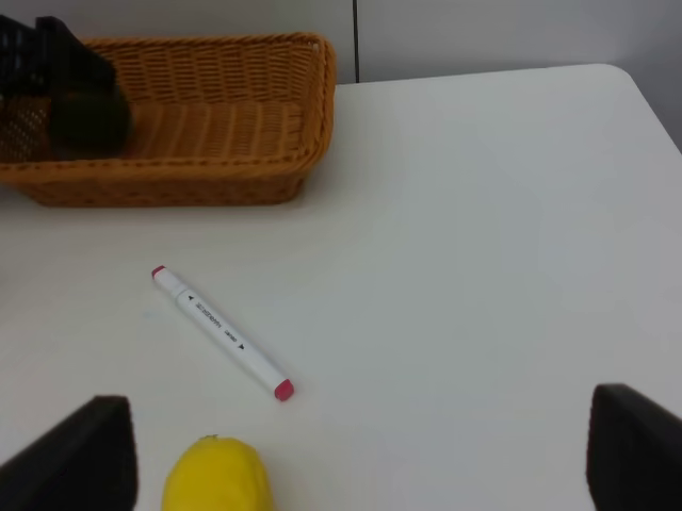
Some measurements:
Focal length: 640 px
> whats closer to the camera the marker seen at [218, 330] or the point at [205, 471]
It looks like the point at [205, 471] is nearer.
> distance from camera to the point at [336, 470]?
That's 38.6 cm.
> From the camera's point of view, is the point at [23, 19] or the point at [211, 242] farther away?
The point at [23, 19] is the farther one.
> Determine whether the point at [373, 147] is positioned farther from the camera than the point at [59, 294]. (Y/N)
Y.
> Distance of the point at [91, 294] from the lens?
Its depth is about 48.5 cm.
